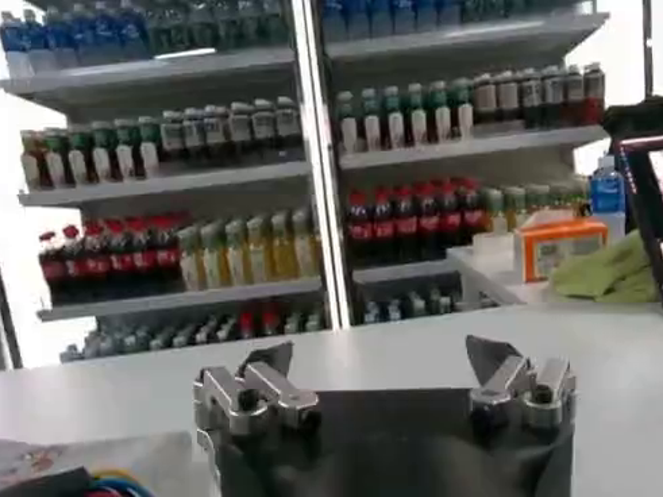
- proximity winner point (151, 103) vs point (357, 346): Point (357, 346)
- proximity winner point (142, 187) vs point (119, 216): Point (142, 187)
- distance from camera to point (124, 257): 144 cm
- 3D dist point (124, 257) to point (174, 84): 57 cm
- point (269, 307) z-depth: 156 cm
